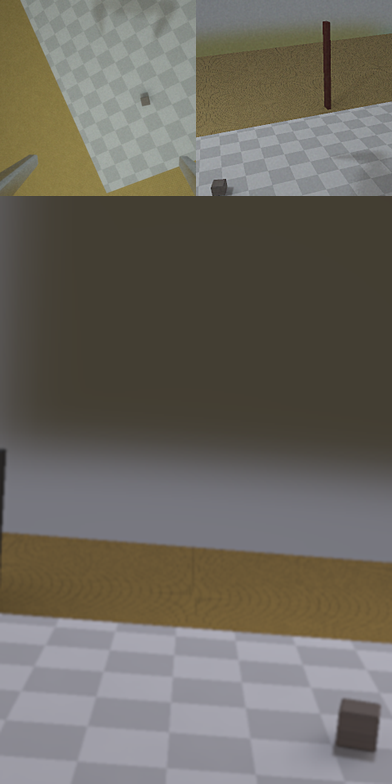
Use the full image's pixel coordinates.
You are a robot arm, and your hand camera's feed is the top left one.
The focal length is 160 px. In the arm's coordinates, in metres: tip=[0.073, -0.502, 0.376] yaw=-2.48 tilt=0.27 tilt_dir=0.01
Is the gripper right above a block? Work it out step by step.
Block: pixel (144, 101)
Where the gripper would land: (142, 114)
Offset right in the picture ≈ 0.008 m
Offset up in the picture ≈ 0.035 m
Picture right, in the arm's axes = (cos(yaw), sin(yaw)) = (cos(-2.48), sin(-2.48)) = (-0.789, -0.614)
Picture up, in the arm's axes = (-sin(yaw), cos(yaw)) = (0.614, -0.789)
Move = offset right × picture right + offset up × picture up = 0.008 × (-0.789, -0.614) + 0.035 × (0.614, -0.789) = (0.015, -0.033) m
Target = tip + move = (0.073, -0.502) + (0.015, -0.033) = (0.088, -0.535) m
Distance to move = √(0.015² + (-0.033)²) = 0.036 m
Lined up (within 0.02 m)? 0.036 ≥ 0.02, so no
